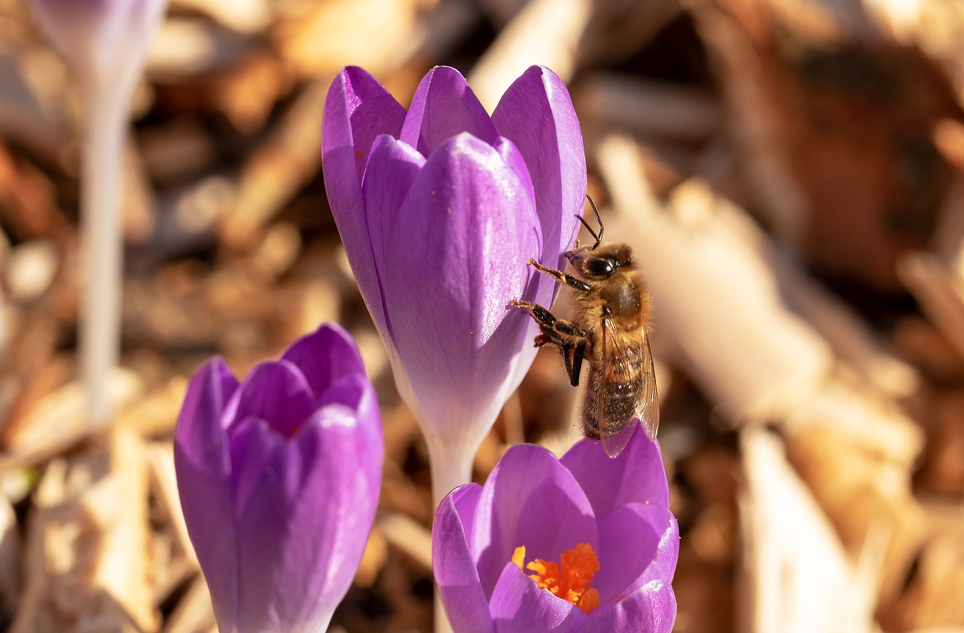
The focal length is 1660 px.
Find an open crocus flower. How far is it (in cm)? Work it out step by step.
Pixel: (452, 231)
Edge pixels: (443, 66), (461, 480)
Size in pixels = √((461 − 443)² + (480 − 66)²) = 414 px
True size ≈ 2.5 cm
Depth = focal length × true size / size in pixels = 1660 × 2.5 / 414 = 10.0 cm
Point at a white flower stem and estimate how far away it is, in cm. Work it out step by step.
Pixel: (100, 239)
Edge pixels: (97, 421), (106, 80)
Size in pixels = √((106 − 97)² + (421 − 80)²) = 341 px
True size ≈ 3.1 cm
Depth = focal length × true size / size in pixels = 1660 × 3.1 / 341 = 15.1 cm
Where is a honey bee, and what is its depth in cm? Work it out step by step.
Pixel: (605, 339)
Edge pixels: (587, 196), (622, 451)
Size in pixels = √((622 − 587)² + (451 − 196)²) = 257 px
True size ≈ 1.7 cm
Depth = focal length × true size / size in pixels = 1660 × 1.7 / 257 = 11.0 cm
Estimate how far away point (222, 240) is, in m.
0.201
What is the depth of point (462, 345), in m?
0.102
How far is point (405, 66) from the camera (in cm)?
20.4
